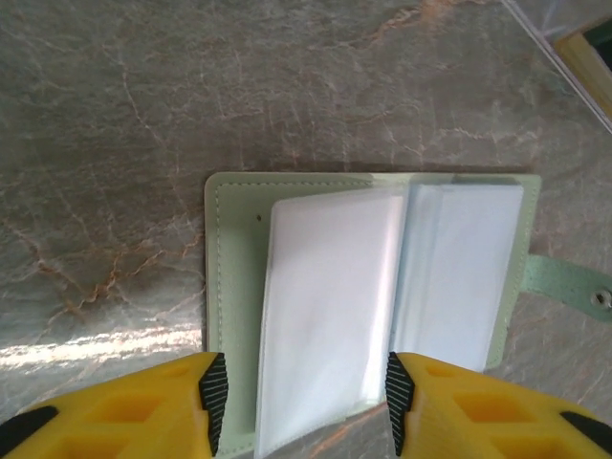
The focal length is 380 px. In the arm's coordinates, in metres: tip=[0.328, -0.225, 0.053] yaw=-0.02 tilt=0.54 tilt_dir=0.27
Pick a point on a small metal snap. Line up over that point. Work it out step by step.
Small metal snap: pixel (601, 298)
Going straight down, the gripper lands at: (250, 307)
Gap right in the picture ≈ 0.159 m
Gap up in the picture ≈ -0.024 m, after correcting for the viewing angle (in raw pixels, the point is above the landing spot)
Picture right, in the arm's axes = (cos(yaw), sin(yaw)) = (cos(-0.02), sin(-0.02)) = (1.000, -0.020)
Picture up, in the arm's axes = (-sin(yaw), cos(yaw)) = (0.020, 1.000)
Move = gap right * picture right + gap up * picture up = 0.159 * (1.000, -0.020) + (-0.024) * (0.020, 1.000) = (0.159, -0.027) m
New position = tip + move = (0.328, -0.225) + (0.159, -0.027) = (0.487, -0.252) m
Length of the move = sqrt(0.159^2 + (-0.027)^2) = 0.161 m
Lined up to begin with (within 0.02 m)? 0.161 >= 0.02, so no
